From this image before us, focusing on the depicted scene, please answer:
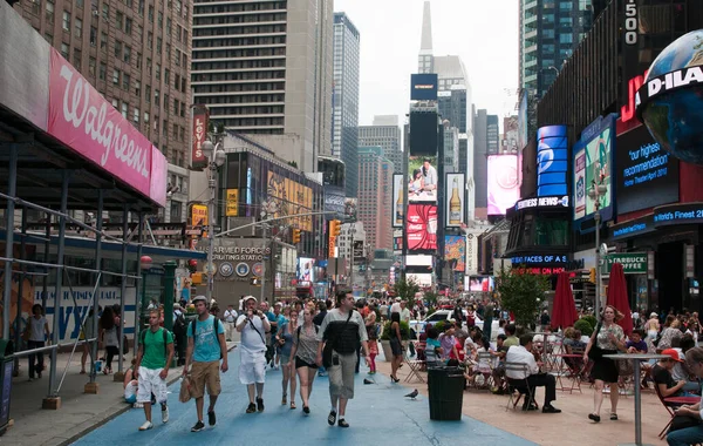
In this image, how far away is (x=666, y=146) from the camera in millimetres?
36031

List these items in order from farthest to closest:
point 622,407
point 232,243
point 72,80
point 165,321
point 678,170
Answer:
point 232,243
point 678,170
point 165,321
point 622,407
point 72,80

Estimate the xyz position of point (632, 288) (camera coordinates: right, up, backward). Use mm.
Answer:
(20019, -4639, -56031)

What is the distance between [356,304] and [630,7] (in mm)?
38654

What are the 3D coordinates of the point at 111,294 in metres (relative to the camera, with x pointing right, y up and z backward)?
(-7.17, -2.12, -23.50)

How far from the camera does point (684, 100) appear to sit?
34562mm

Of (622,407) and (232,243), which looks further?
(232,243)

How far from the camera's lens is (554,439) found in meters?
10.7

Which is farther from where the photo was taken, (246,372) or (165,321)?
(165,321)

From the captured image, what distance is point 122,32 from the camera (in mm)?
74500

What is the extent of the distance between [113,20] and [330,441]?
6964 cm

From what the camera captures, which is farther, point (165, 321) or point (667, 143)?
point (667, 143)

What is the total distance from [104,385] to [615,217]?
46.1 metres

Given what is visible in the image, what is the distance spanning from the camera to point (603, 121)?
190 ft

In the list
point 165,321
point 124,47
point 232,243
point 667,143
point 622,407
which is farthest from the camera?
point 124,47

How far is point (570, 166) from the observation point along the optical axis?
7219 cm

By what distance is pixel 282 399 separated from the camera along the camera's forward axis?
45.8 ft

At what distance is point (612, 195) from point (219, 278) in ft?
98.5

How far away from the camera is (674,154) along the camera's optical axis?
117 ft

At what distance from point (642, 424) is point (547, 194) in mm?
62513

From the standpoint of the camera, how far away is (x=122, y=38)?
74.3 meters

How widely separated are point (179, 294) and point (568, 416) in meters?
42.8

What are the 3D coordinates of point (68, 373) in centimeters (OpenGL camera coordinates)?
(-664, -353, -1842)
